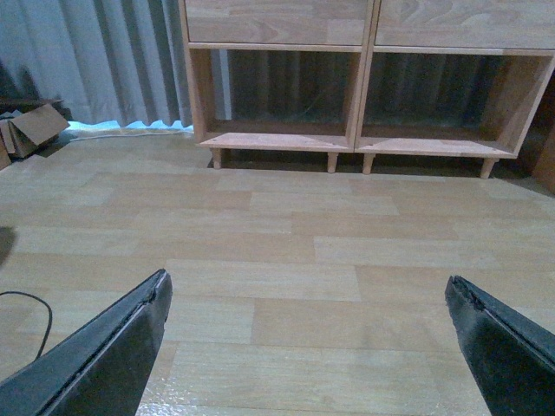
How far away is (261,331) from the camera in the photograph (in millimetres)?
719

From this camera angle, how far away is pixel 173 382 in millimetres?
622

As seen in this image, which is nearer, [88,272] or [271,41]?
[88,272]

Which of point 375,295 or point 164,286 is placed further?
point 375,295

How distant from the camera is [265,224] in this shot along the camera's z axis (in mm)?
1050

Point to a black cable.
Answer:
(50, 315)

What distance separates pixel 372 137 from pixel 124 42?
119.6cm

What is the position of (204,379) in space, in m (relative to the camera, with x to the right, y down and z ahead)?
(-0.133, 0.305, 0.630)

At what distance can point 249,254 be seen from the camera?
3.048ft

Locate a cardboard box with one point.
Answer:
[30, 131]

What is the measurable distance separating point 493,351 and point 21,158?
1780mm

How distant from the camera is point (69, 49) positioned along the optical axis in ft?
5.276

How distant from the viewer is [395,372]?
25.34 inches

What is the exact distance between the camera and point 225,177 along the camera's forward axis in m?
1.326

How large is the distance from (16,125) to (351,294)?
1445mm

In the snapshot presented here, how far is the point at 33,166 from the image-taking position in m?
1.394

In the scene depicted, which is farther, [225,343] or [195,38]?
[195,38]

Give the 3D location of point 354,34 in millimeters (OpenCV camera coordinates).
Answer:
(246, -567, 1093)

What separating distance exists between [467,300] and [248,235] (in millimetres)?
920
